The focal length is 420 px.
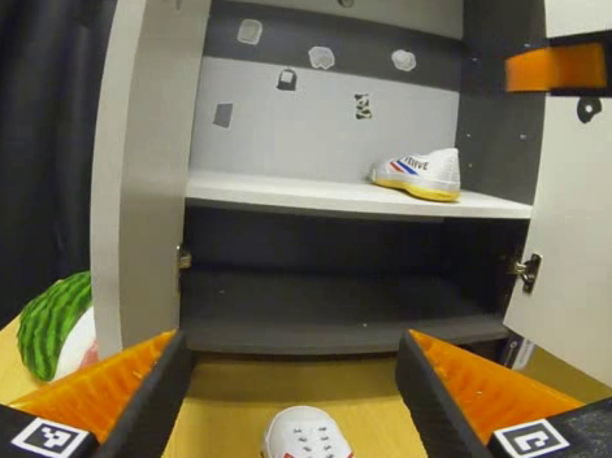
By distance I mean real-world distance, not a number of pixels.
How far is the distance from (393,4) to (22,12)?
74.6cm

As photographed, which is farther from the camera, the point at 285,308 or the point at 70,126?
the point at 70,126

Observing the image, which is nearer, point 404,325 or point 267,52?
point 404,325

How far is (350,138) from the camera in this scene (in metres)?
0.685

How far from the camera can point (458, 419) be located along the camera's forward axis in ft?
0.315

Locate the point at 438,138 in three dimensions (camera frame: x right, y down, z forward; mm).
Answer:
(244, -181, 712)

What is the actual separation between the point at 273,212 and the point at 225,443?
0.404 meters

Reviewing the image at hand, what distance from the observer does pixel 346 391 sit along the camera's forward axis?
51.9cm

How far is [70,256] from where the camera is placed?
89.8 cm

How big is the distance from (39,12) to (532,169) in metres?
1.007

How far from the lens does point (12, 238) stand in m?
0.705

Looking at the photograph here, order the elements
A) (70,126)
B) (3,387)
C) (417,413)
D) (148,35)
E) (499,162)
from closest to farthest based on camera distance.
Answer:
(417,413) → (148,35) → (3,387) → (499,162) → (70,126)

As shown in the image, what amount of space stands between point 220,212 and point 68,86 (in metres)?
0.551

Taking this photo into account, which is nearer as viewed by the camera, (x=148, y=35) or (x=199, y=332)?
(x=148, y=35)

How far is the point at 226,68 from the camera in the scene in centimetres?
61.6

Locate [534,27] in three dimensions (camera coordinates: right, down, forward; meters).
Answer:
(0.333, -0.305, 0.457)

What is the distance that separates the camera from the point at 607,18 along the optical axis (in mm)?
322

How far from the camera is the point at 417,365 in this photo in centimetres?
13.7

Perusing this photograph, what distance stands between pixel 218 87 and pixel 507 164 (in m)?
0.475

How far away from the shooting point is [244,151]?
2.173ft

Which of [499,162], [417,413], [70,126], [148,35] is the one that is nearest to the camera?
[417,413]

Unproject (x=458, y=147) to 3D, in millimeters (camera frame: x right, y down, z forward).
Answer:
(278, -160, 704)

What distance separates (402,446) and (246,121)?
1.911ft
